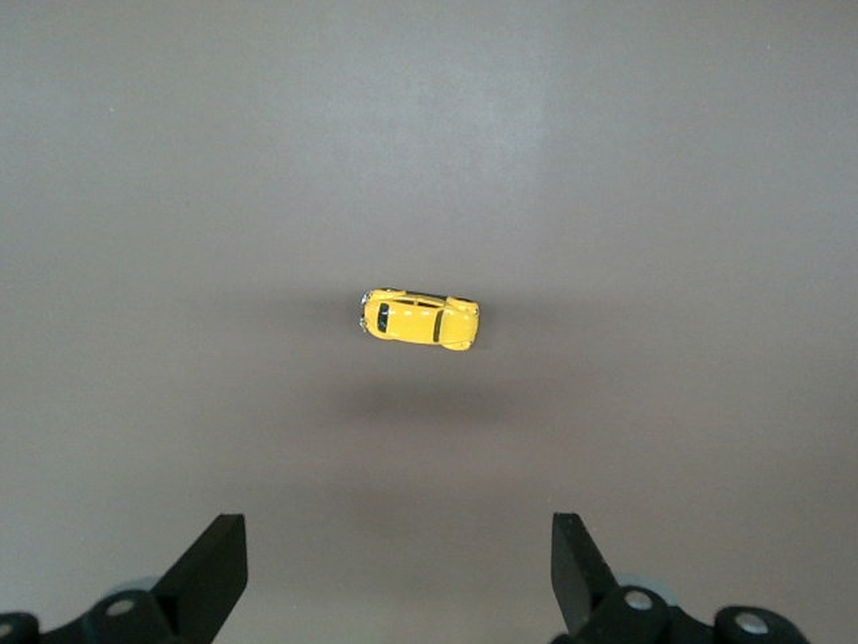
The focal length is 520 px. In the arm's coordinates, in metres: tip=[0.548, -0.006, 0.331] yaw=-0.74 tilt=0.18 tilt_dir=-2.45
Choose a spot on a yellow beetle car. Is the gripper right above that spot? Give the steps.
Yellow beetle car: at (406, 315)
Where the gripper would land: (429, 305)
Gap right in the picture ≈ -0.020 m
Gap up in the picture ≈ -0.008 m
Picture right, in the arm's axes = (cos(yaw), sin(yaw)) = (cos(-0.74), sin(-0.74)) = (0.738, -0.674)
Picture up, in the arm's axes = (-sin(yaw), cos(yaw)) = (0.674, 0.738)
Move = gap right × picture right + gap up × picture up = -0.020 × (0.738, -0.674) + (-0.008) × (0.674, 0.738) = (-0.020, 0.008) m
New position = tip + move = (0.548, -0.006) + (-0.020, 0.008) = (0.528, 0.002) m
Distance to move = √((-0.020)² + 0.008²) = 0.022 m
Lined up (within 0.02 m)? 0.022 ≥ 0.02, so no
